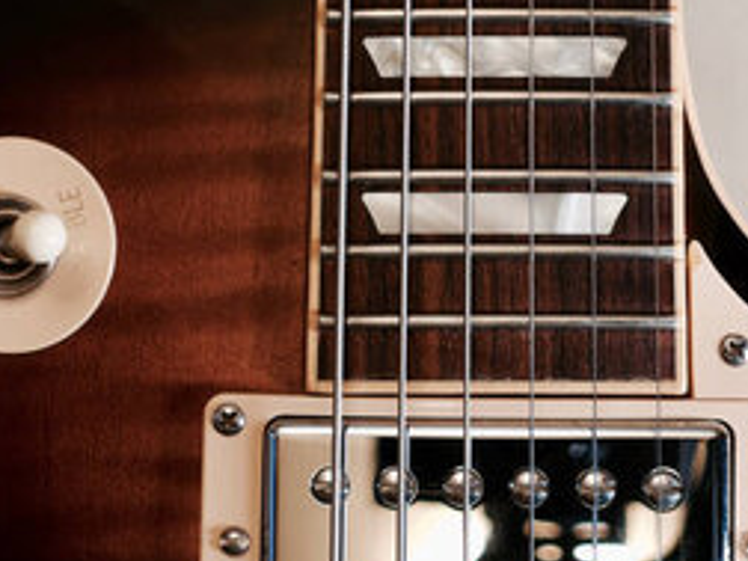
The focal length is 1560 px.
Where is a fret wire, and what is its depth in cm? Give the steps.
Position in the image: (509, 322)
Opposite edges: (322, 322), (678, 322)
Size in pixels = 678 - 322 = 356 px
Actual size ~ 5.6 cm
Depth = focal length * actual size / size in pixels = 1560 * 5.6 / 356 = 24.5 cm
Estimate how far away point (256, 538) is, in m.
0.238
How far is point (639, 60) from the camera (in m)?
0.252
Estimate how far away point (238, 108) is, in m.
0.247
